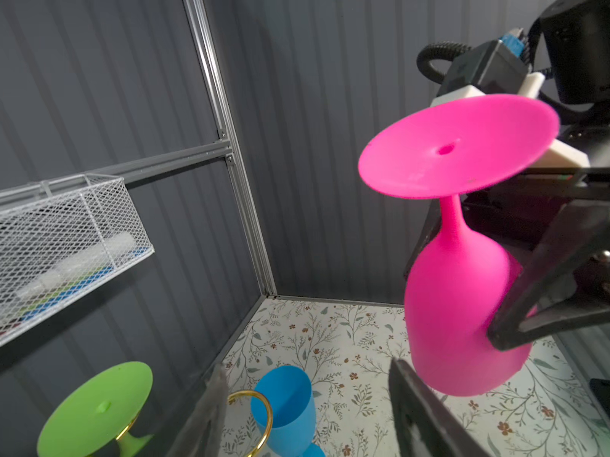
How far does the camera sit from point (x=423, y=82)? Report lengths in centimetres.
52.3 centimetres
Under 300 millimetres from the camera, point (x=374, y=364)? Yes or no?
no
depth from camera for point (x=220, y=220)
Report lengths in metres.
0.707 metres
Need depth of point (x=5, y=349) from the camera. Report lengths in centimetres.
32.8 centimetres
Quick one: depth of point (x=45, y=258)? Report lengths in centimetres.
30.0 centimetres
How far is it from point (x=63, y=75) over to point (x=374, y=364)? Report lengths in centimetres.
71.9 centimetres
